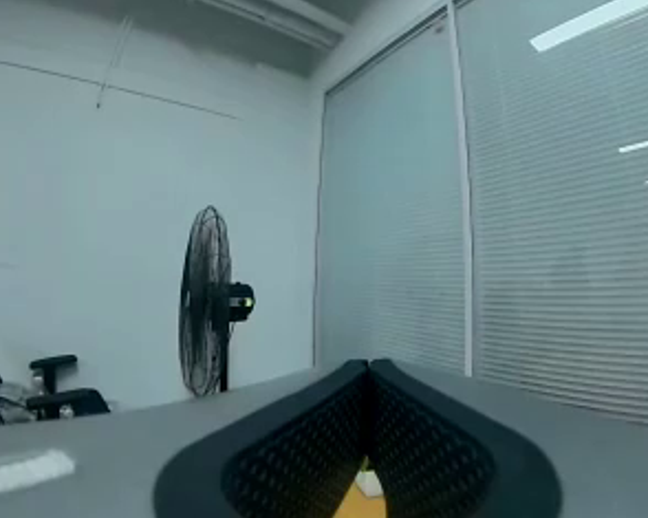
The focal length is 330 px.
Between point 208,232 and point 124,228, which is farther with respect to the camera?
point 124,228

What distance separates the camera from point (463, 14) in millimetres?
1037

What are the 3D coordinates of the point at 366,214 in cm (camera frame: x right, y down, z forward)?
(19.9, -20.5, 154.2)

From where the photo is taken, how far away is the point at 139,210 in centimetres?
169.4

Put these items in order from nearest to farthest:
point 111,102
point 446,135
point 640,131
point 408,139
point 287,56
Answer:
point 640,131
point 446,135
point 408,139
point 111,102
point 287,56

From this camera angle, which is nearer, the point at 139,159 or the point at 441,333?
the point at 441,333

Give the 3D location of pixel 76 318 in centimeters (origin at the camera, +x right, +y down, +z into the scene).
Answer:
(-124.7, 32.7, 154.3)

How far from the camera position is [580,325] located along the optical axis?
738 mm

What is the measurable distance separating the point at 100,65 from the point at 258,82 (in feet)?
3.167

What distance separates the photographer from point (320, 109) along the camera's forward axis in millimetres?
1964

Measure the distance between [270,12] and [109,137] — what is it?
1138 millimetres

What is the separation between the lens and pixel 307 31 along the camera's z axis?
69.33 inches

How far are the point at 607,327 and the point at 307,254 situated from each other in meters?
1.559

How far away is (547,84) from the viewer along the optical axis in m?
0.783

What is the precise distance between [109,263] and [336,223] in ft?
3.930

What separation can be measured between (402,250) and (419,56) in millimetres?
871

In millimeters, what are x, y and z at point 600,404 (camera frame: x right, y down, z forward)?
(697, 413, 677)

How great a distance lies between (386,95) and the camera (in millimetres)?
1445

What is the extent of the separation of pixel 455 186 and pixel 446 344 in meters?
0.570

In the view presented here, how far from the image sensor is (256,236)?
1.977 metres

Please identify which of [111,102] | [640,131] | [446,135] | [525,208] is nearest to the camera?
[640,131]

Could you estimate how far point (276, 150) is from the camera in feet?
6.689
